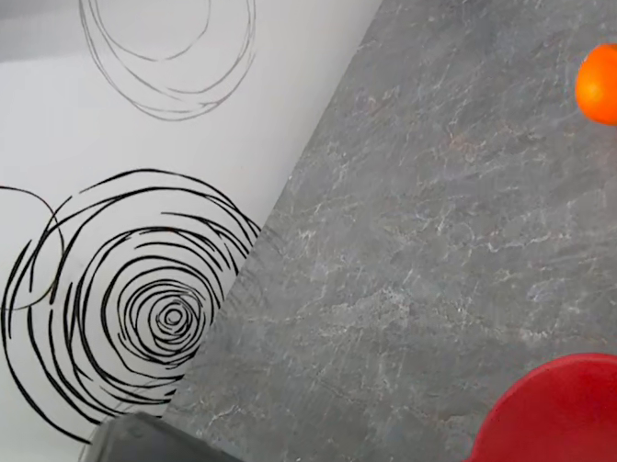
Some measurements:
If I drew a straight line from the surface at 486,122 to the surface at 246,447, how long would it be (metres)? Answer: 0.316 m.
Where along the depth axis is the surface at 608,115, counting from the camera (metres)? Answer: 0.362 m.
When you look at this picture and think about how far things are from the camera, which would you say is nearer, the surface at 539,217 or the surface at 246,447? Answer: The surface at 539,217.
